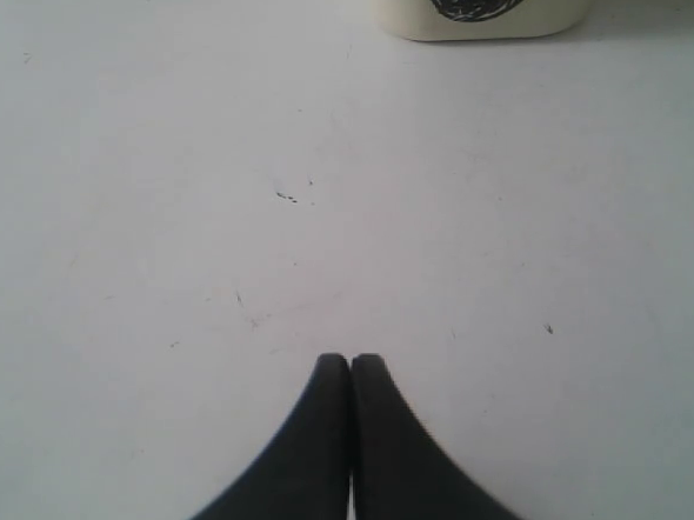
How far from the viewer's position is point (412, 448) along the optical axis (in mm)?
82

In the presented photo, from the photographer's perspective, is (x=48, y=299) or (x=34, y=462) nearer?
(x=34, y=462)

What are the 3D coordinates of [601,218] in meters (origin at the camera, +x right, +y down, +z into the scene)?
(0.126, -0.021, 0.289)

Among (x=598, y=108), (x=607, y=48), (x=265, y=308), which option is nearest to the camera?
(x=265, y=308)

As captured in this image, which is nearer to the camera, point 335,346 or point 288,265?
point 335,346

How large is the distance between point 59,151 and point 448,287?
0.25 m

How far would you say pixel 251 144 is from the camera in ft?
1.13

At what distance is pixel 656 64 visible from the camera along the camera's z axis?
1.237ft

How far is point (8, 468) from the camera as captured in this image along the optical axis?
0.724 ft

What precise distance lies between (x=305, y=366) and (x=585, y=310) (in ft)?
0.40

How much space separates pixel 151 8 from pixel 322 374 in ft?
1.51

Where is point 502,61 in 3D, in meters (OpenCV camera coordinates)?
(0.105, -0.134, 0.390)

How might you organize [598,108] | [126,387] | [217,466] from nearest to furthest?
[217,466]
[126,387]
[598,108]

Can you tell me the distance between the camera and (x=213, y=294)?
26.9 centimetres

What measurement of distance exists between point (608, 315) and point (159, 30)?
0.38 m

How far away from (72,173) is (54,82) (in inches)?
4.37

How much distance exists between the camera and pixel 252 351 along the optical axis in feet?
0.81

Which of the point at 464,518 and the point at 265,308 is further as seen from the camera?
the point at 265,308

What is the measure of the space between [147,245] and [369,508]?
0.818 ft

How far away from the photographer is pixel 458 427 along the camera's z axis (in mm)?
221

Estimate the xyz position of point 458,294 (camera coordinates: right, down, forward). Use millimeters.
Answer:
(50, 16, 262)

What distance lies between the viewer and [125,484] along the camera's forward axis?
214 millimetres

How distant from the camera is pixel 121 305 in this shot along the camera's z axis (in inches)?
10.57
